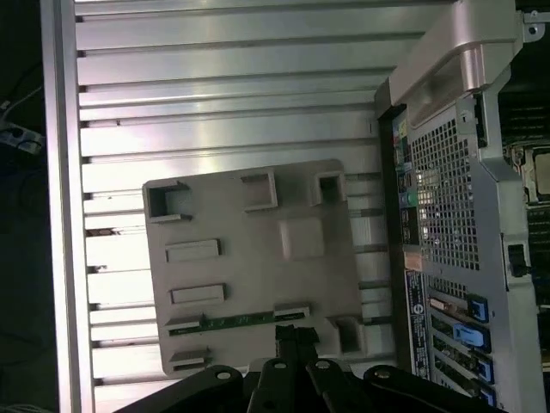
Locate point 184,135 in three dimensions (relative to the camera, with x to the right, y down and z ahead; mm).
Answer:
(-98, -83, 372)

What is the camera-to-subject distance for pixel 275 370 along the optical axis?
10.8 centimetres

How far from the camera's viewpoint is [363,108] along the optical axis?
37.9 cm

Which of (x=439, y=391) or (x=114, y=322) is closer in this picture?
(x=439, y=391)

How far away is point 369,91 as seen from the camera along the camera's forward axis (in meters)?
0.380

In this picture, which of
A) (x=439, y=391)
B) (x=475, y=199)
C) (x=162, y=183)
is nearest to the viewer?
(x=439, y=391)

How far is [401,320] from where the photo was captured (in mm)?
357

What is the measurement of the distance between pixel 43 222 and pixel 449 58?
1267mm

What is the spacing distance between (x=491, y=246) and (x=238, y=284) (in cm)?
23.3

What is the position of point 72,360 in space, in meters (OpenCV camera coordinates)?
(-0.215, 0.159, 0.360)

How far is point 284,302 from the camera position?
1.180ft

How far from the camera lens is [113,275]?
36.4cm

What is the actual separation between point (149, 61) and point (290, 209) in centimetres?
22.7

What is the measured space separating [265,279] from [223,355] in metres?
0.092

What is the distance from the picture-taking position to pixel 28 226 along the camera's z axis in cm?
112.2

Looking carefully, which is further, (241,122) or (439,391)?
(241,122)

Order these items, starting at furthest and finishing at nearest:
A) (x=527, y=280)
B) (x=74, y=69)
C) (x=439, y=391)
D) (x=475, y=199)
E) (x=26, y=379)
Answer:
(x=26, y=379) > (x=74, y=69) > (x=475, y=199) > (x=527, y=280) > (x=439, y=391)

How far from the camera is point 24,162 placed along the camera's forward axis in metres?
1.132

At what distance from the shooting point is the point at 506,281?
20.6 centimetres

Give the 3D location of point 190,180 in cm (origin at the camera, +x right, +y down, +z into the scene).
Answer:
(-8.8, -3.3, 36.2)

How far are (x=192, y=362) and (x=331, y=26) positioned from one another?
0.389m

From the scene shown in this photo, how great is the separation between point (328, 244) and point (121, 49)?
0.314m

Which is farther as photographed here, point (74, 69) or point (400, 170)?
point (74, 69)
